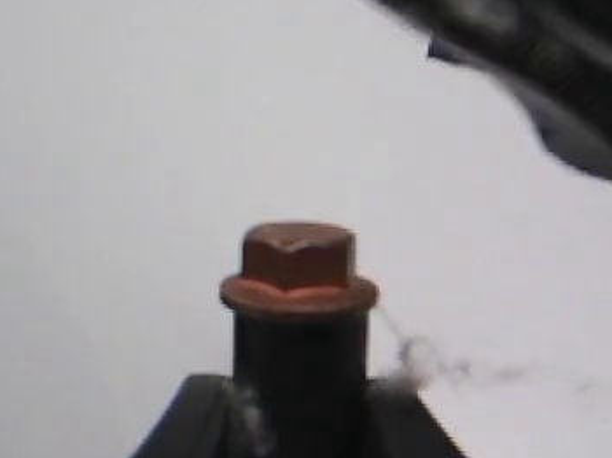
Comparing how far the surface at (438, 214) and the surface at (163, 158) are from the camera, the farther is the surface at (163, 158).
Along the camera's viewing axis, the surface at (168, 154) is 92 centimeters out.
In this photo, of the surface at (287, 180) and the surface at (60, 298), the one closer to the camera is the surface at (287, 180).
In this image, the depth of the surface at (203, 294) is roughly 93 centimeters.
